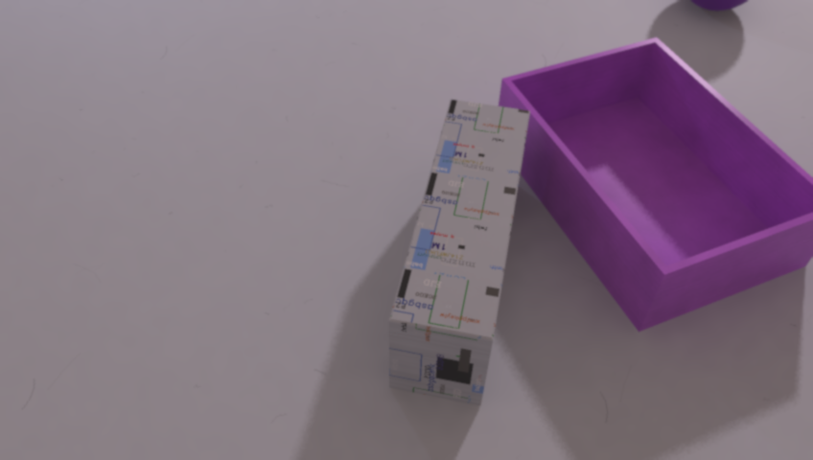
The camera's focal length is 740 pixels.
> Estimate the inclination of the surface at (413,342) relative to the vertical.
0 deg
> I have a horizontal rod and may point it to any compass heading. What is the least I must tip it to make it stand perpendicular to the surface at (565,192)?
0 deg
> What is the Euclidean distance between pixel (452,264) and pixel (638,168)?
18.3 centimeters
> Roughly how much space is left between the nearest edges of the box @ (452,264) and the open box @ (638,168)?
0.6 centimeters
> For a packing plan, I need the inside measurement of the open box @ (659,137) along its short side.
10.5 centimeters
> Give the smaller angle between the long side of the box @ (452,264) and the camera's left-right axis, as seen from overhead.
78 deg
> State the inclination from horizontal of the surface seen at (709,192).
0 deg
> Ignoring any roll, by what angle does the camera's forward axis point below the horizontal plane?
49 deg
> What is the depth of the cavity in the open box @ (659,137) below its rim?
4.5 centimeters
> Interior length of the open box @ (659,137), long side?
15.5 centimeters
